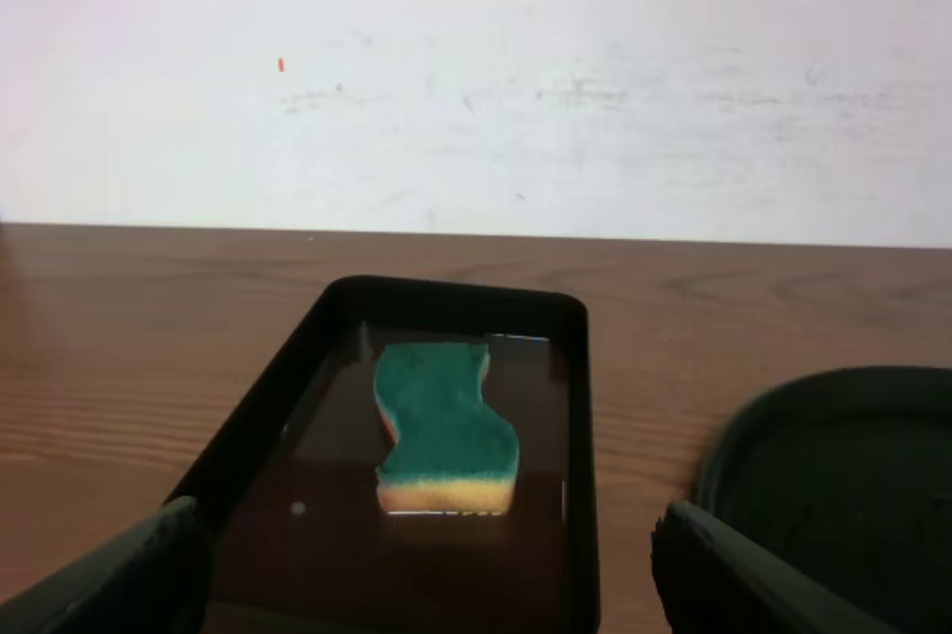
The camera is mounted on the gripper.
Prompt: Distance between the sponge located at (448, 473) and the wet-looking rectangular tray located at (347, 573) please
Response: 7 centimetres

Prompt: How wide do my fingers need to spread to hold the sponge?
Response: 7 centimetres

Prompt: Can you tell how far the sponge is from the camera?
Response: 29 centimetres

